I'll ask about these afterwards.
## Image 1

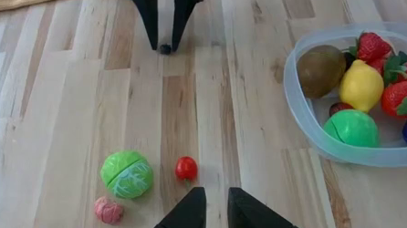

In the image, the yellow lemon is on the right.
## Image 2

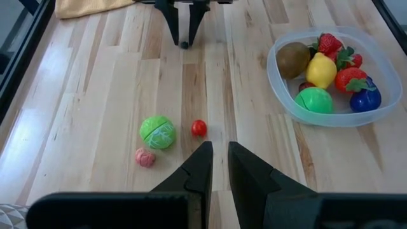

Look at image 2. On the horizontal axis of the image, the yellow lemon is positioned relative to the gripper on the right.
